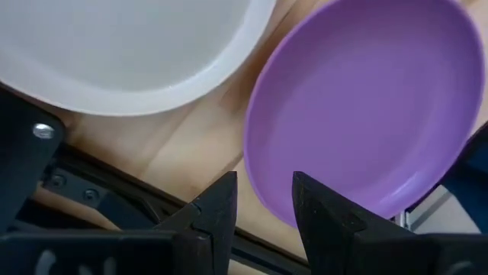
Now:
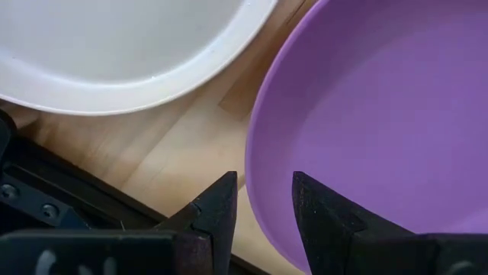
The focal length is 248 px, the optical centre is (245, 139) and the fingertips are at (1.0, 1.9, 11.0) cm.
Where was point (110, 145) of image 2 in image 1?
[131, 141]
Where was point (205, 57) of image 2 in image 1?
[211, 71]
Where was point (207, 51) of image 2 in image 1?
[211, 66]
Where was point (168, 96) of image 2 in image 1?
[184, 101]
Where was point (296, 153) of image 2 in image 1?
[278, 141]
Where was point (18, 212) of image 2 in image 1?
[64, 197]
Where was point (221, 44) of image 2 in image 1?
[222, 62]
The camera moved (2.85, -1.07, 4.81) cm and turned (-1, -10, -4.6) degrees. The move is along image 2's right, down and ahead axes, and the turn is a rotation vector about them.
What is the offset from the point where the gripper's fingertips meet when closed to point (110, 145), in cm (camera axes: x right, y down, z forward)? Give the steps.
Match in image 1: (131, 141)
Lens distortion: small
With the camera's turn undone = (131, 141) rotated by (1, 10, 4.6) degrees = (180, 130)
Parallax in x = 180 - 110 = 70 px
Pixels from centre = 180 - 245 = -65 px
Depth = (focal length * move right - pixels from centre * move ahead) / parallax = (248 * 2.85 - (-65) * 4.81) / 70 = (706.8 - (-312.65)) / 70 = 1019.45 / 70 = 14.6 cm
Right of the camera = (x - centre x) * depth / focal length = (110 - 245) * 14.6 / 248 = -7.9 cm
Down from the camera = (y - centre y) * depth / focal length = (145 - 139) * 14.6 / 248 = 0.4 cm
From the fingertips = (right, down, depth) - fingertips = (-7.9, 0.4, 14.6) - (1.0, 1.9, 11.0) = (-8.9, -1.5, 3.6) cm
Between the fingers? no
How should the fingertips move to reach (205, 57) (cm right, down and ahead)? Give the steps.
Match in image 1: (211, 71)
Lens distortion: small
With the camera's turn undone = (211, 71) rotated by (1, 10, 4.6) degrees = (260, 66)
Parallax in x = 260 - 205 = 55 px
Pixels from centre = 260 - 245 = 15 px
Depth = (focal length * move right - pixels from centre * move ahead) / parallax = (248 * 2.85 - 15 * 4.81) / 55 = (706.8 - 72.15) / 55 = 634.65 / 55 = 11.5 cm
Right of the camera = (x - centre x) * depth / focal length = (205 - 245) * 11.5 / 248 = -1.9 cm
Down from the camera = (y - centre y) * depth / focal length = (57 - 139) * 11.5 / 248 = -3.8 cm
From the fingertips = (right, down, depth) - fingertips = (-1.9, -3.8, 11.5) - (1.0, 1.9, 11.0) = (-2.9, -5.7, 0.5) cm
Between the fingers? no
